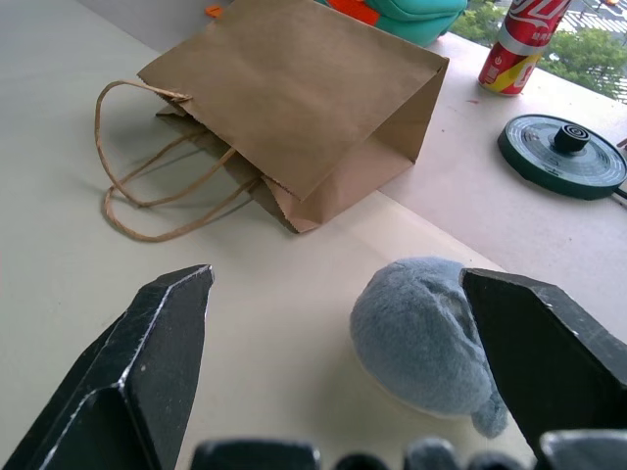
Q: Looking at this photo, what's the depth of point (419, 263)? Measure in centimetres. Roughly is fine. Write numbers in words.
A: Seventeen centimetres
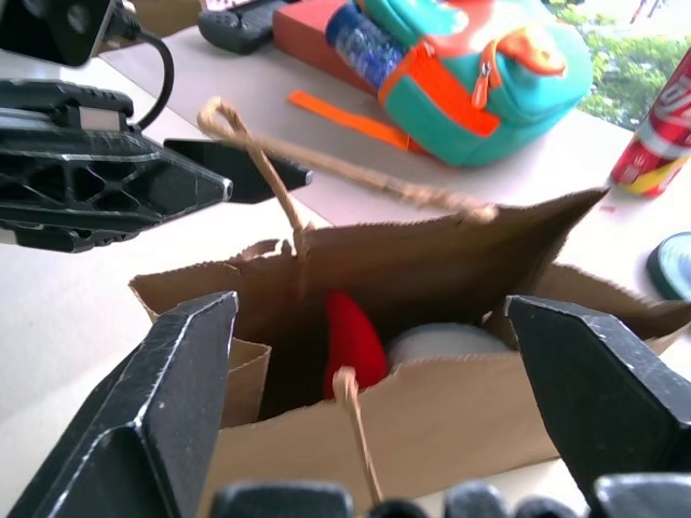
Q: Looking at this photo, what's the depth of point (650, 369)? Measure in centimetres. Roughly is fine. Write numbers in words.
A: Six centimetres
